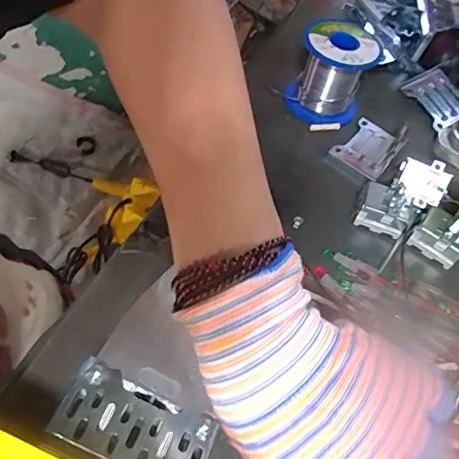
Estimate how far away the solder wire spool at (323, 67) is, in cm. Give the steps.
Edges: (364, 29), (311, 130)
Physical span ≈ 10.0 cm
Span in the image = √((364 − 311)² + (130 − 29)²) = 114 px
Focal length ≈ 480 px
Distance from the camera = focal length × physical span ÷ span in the image = 480 × 10.0 ÷ 114 = 42.1 cm
